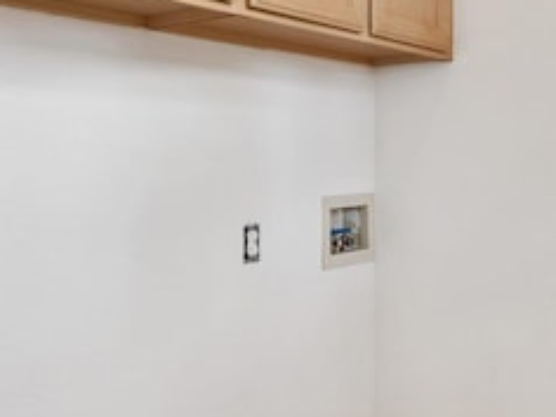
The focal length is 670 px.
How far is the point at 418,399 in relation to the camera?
2.26 m

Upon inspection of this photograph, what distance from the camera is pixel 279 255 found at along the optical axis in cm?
203

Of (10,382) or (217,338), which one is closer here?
(10,382)

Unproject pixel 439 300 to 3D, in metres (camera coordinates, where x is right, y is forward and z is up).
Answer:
(0.55, 2.18, -0.31)

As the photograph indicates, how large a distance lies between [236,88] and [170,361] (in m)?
0.74

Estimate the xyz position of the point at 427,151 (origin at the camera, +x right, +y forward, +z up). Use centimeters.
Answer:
(51, 217, 19)

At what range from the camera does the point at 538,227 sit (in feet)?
6.30

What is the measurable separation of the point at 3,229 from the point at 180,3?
58cm

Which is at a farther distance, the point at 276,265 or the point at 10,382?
the point at 276,265

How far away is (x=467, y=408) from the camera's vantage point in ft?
6.96

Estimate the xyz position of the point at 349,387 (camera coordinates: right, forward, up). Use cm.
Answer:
(26, 229, -60)

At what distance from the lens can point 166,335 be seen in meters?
1.76

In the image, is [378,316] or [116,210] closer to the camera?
[116,210]

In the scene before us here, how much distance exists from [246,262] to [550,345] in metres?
0.94

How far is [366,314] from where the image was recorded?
2341 mm

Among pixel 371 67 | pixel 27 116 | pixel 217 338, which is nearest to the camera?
pixel 27 116

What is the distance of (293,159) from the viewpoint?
6.75ft

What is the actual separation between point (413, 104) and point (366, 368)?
934 mm

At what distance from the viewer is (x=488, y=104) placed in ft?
6.58

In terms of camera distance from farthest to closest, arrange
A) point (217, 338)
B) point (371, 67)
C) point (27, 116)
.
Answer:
1. point (371, 67)
2. point (217, 338)
3. point (27, 116)

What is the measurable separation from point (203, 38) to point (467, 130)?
0.87 m

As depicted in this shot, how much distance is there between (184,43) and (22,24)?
0.41 metres

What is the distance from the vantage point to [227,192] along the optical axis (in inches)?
74.1
